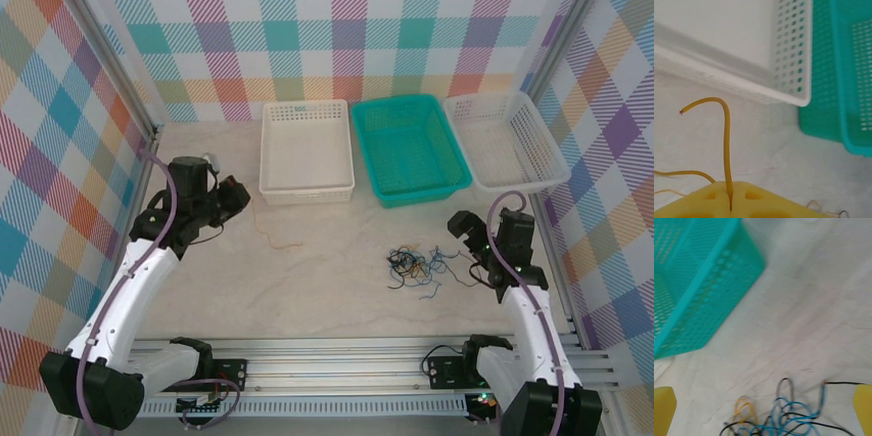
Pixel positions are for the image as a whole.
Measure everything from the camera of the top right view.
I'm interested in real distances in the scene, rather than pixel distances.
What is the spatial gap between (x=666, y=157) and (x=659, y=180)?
0.089ft

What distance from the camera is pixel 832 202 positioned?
0.542m

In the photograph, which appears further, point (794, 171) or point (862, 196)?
point (862, 196)

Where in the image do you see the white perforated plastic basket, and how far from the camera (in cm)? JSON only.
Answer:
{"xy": [792, 30], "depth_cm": 44.7}

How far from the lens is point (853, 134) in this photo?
61.6 centimetres

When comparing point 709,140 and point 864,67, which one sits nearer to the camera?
point 709,140

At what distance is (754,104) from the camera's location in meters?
0.435

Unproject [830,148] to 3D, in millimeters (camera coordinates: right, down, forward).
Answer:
(131, 78, 562)

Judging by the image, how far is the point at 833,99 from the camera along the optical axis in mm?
430

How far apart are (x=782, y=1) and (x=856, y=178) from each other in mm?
396

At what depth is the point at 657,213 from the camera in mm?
68

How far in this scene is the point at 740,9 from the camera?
17.18 inches

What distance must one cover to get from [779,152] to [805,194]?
0.309 ft

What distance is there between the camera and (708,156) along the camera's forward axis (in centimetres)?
36.5

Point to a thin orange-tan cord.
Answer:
(727,148)

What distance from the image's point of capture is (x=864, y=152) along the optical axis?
439 millimetres

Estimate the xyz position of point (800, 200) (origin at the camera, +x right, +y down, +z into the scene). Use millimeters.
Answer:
(63, 155, 483)

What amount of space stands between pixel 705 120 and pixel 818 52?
22.4cm

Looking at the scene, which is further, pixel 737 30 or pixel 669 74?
pixel 737 30
